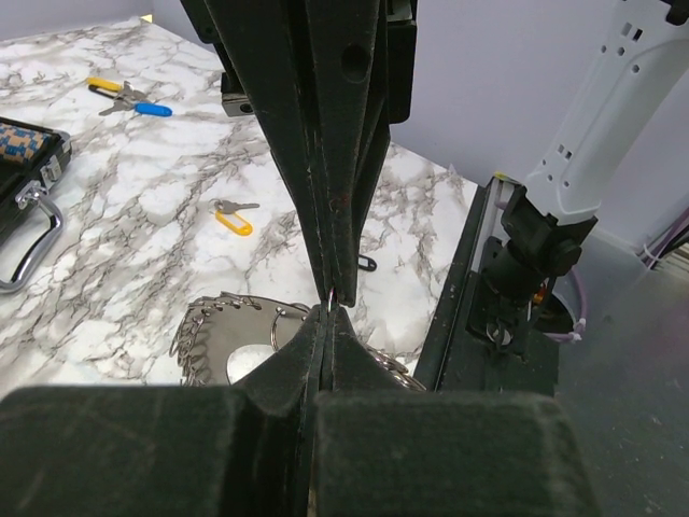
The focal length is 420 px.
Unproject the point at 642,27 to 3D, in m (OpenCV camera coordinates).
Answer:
(0.217, -0.174, 0.308)

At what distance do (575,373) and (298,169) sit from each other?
0.475 m

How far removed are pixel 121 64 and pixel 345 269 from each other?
69.4 cm

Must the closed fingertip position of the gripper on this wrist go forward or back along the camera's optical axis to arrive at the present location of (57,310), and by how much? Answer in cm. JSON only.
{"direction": "forward", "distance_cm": 20.0}

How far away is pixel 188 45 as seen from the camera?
0.771 m

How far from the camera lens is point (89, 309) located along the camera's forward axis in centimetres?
35.9

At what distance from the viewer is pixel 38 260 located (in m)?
0.371

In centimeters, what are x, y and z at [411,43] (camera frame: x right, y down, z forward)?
(2.2, -7.5, 14.3)

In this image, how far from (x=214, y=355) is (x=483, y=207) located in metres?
0.502

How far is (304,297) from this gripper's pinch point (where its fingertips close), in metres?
0.294

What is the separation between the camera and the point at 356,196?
16.4 cm

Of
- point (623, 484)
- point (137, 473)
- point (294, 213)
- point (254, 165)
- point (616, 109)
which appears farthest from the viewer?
point (254, 165)

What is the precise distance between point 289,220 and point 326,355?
1.415ft

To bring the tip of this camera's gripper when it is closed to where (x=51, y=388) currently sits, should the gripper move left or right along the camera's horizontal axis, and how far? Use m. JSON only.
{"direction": "left", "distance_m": 0.018}

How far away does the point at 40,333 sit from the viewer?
13.07 inches

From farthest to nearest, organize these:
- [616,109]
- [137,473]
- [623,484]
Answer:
1. [623,484]
2. [616,109]
3. [137,473]

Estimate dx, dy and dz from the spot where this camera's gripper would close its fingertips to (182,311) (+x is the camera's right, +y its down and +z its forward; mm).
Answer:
(-145, 25, 236)

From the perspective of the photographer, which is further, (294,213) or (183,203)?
(294,213)

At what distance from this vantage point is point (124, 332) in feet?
1.161

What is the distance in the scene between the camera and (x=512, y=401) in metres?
0.033

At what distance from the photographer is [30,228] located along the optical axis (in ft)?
1.289

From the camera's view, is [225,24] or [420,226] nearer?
[225,24]

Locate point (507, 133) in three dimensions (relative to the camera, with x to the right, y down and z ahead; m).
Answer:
(0.276, -0.225, 0.722)

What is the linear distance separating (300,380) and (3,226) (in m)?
0.405

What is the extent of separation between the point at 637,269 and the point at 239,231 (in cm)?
64.4

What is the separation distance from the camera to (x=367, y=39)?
0.353 ft

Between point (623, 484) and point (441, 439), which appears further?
point (623, 484)
